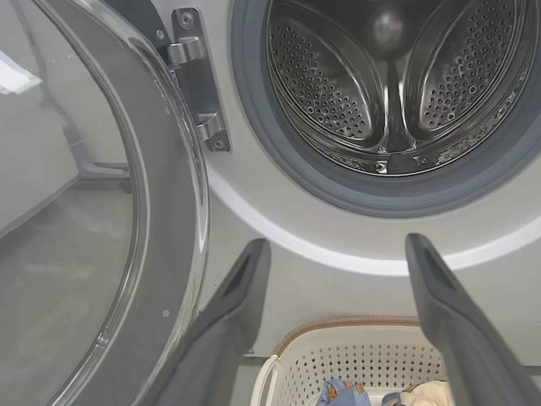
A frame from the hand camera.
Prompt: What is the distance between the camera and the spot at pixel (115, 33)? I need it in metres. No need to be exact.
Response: 0.18

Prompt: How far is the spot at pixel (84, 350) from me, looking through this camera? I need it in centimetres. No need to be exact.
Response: 25

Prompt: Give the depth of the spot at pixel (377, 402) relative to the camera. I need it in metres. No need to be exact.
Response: 0.46

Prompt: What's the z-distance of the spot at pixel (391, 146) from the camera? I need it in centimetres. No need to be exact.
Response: 63

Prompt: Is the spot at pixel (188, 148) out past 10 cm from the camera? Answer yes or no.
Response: Yes.

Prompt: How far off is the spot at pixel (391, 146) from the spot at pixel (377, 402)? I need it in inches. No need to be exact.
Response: 17

